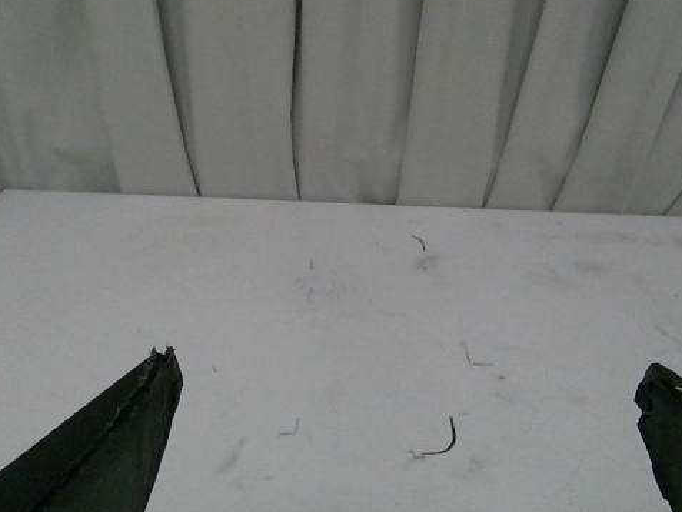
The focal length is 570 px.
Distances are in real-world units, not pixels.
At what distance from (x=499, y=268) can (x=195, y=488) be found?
1.210 ft

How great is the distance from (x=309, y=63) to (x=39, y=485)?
0.559 m

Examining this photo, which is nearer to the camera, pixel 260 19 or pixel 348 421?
pixel 348 421

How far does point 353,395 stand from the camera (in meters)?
0.440

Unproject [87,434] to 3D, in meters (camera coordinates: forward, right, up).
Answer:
(0.078, -0.034, -0.024)

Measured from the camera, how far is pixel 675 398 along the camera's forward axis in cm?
9.0

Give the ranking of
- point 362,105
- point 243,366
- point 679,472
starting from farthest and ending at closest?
1. point 362,105
2. point 243,366
3. point 679,472

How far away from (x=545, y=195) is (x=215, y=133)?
398mm

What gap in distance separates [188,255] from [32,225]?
0.193 metres

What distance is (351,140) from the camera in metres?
0.642

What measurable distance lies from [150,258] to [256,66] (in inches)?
8.87

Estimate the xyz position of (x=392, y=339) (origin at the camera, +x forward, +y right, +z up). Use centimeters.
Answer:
(49.7, 4.5, -7.2)

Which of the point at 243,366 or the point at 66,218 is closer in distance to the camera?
the point at 243,366

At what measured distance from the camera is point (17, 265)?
575mm

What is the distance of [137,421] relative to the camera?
8.5 centimetres

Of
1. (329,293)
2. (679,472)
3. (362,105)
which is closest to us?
(679,472)

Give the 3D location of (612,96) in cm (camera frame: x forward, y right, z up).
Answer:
(58.4, 28.5, 16.7)

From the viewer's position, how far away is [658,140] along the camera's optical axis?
0.625 meters

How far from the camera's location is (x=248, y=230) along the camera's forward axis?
0.640 m

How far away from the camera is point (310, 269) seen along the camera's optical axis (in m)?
0.583

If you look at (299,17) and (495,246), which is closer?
(299,17)

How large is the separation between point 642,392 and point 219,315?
450mm

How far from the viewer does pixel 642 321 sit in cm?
52.9
